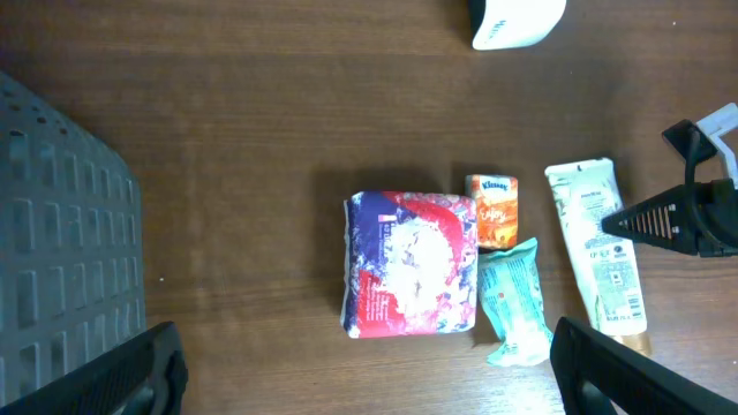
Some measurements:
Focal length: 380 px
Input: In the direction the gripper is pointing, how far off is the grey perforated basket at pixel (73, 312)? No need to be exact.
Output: 11 cm.
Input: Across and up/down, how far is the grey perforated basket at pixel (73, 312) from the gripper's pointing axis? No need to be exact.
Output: Left: 19 cm, down: 9 cm.
